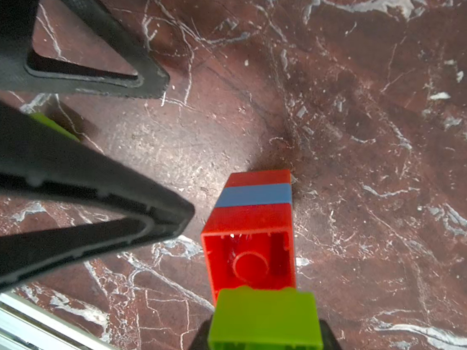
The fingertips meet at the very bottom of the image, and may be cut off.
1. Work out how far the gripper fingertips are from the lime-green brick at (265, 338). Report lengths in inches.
0.8 inches
